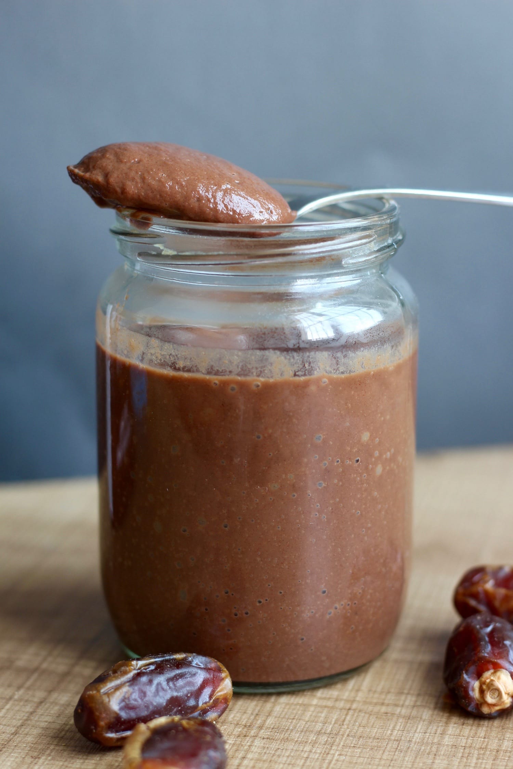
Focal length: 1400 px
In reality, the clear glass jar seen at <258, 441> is 2.9 inches wide.
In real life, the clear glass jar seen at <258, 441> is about 4.6 inches long.
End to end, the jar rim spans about 2.5 inches.
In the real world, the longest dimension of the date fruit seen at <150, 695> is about 1.4 inches.
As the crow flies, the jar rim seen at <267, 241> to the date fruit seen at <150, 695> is 4.1 inches.
